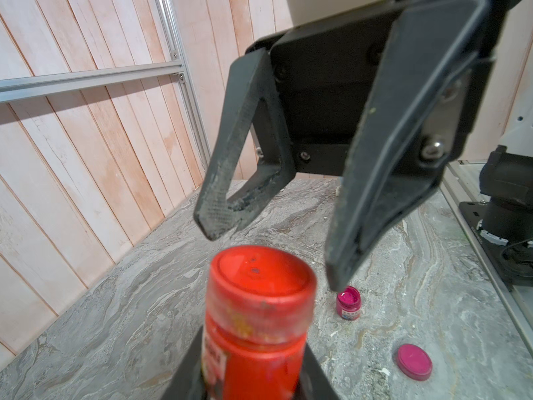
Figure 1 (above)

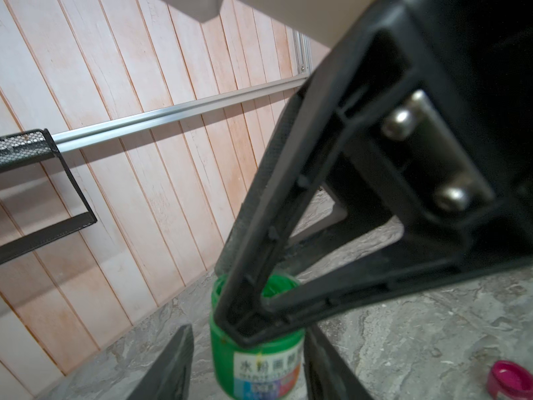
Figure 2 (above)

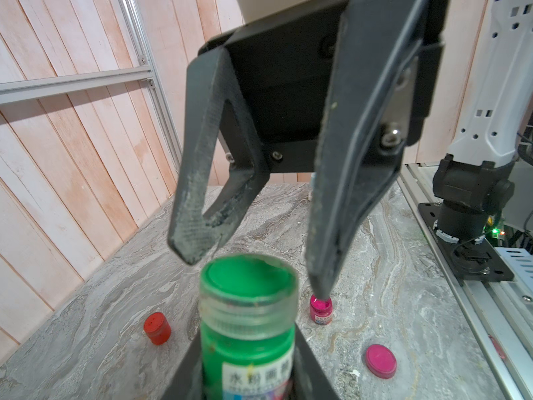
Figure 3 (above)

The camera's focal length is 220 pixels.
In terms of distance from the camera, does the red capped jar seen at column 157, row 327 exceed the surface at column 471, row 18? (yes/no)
No.
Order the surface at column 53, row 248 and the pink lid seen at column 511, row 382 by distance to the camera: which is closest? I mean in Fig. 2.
The pink lid seen at column 511, row 382.
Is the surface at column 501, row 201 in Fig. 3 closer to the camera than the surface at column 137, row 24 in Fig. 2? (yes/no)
Yes.
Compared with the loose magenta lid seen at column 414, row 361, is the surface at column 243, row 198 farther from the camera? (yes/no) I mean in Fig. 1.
No.
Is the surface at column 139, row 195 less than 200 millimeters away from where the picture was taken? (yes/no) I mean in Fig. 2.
No.
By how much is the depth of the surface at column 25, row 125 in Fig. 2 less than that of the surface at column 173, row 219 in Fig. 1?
292 millimeters.
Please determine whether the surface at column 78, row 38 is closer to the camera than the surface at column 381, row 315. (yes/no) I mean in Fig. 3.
No.
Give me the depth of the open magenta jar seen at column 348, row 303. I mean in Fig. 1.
About 327 millimeters.
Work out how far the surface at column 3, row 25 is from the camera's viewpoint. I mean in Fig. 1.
About 345 millimeters.
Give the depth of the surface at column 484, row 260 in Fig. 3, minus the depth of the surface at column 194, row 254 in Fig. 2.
-190 millimeters.
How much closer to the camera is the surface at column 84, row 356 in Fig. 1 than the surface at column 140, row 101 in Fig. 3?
320 millimeters.
